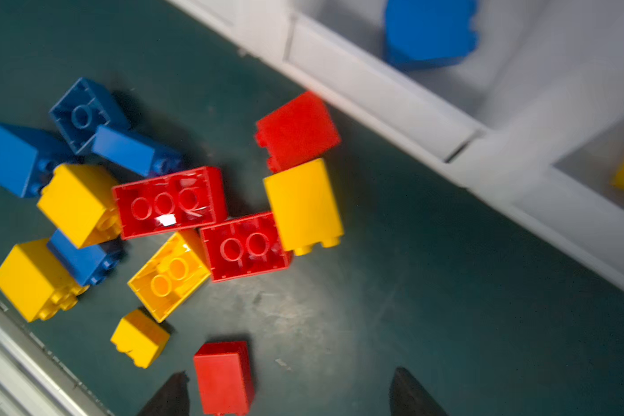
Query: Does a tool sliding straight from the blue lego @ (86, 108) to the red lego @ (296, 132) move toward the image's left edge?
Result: No.
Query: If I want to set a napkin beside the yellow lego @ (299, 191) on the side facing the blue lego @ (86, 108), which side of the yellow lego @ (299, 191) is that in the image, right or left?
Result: Left.
